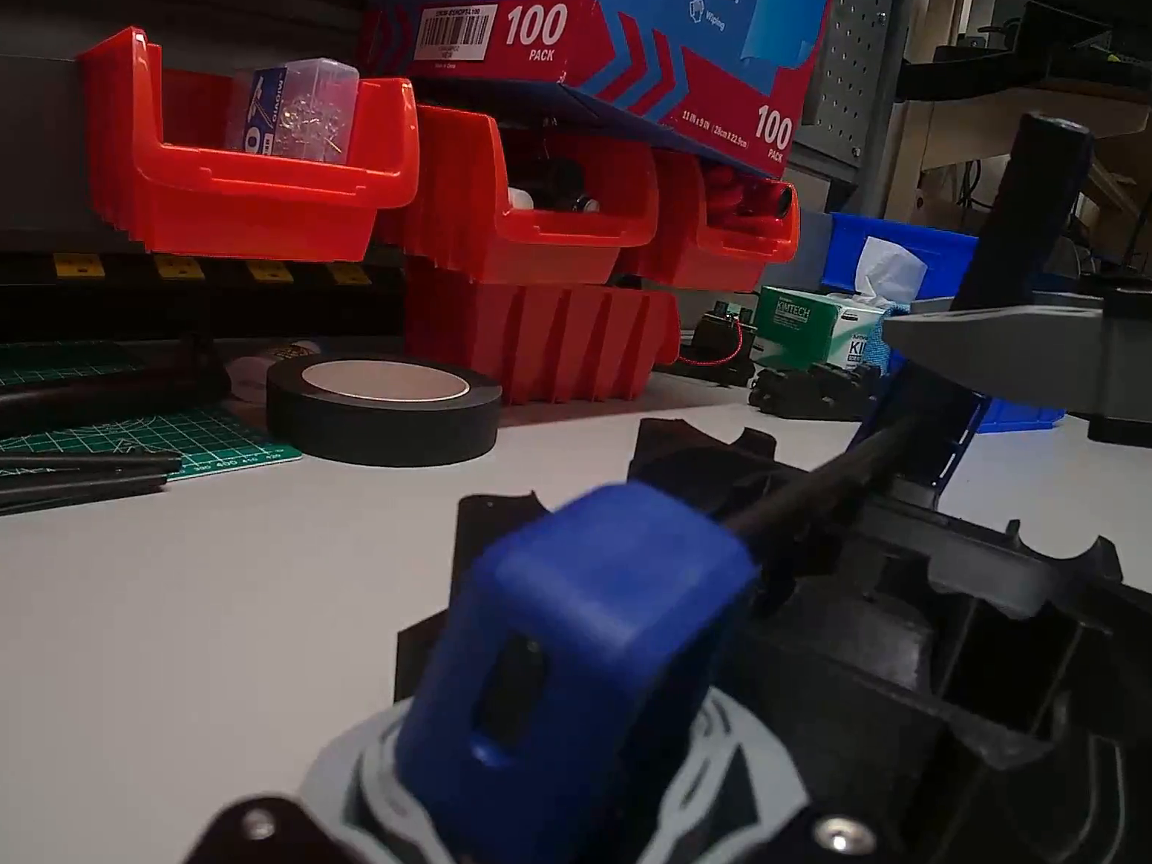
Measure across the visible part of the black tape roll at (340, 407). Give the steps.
Real size ≈ 10.3 cm
Edge pixels: (266, 402), (498, 417)
Size in the image = √((498 − 266)² + (417 − 402)²) = 232 px
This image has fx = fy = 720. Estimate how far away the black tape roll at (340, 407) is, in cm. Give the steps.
Distance from the camera = focal length × real size ÷ size in the image = 720 × 10.3 ÷ 232 = 32.0 cm
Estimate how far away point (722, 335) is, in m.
0.574
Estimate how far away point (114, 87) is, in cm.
22.9
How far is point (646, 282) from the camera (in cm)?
44.6
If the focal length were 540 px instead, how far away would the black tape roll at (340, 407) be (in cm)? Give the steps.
Distance from the camera = focal length × real size ÷ size in the image = 540 × 10.3 ÷ 232 = 24.0 cm
